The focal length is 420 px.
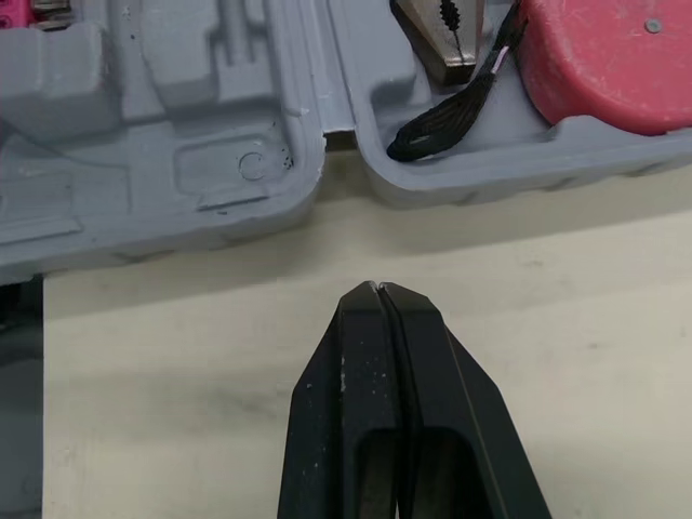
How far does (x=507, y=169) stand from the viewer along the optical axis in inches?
3.85

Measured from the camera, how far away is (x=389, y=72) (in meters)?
0.11

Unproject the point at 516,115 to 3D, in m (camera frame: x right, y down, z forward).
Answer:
(0.047, -0.041, 0.117)

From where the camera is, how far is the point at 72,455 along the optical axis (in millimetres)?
101

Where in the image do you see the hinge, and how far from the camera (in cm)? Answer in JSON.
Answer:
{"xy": [331, 97], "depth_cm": 10.2}

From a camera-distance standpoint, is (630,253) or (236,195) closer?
(236,195)

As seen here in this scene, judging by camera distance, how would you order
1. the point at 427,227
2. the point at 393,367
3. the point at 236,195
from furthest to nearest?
the point at 427,227 > the point at 236,195 > the point at 393,367

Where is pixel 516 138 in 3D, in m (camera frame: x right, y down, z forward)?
(0.047, -0.034, 0.115)

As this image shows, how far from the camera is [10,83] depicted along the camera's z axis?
10.2 centimetres

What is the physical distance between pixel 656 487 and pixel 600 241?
0.06 meters

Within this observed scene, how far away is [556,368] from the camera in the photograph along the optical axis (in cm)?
10.8

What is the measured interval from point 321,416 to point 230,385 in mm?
52

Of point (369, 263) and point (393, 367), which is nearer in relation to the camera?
point (393, 367)

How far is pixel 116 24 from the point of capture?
114 millimetres

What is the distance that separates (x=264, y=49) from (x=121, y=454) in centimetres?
10.8

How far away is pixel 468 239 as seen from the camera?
0.11 m

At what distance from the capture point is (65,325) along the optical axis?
0.11 meters
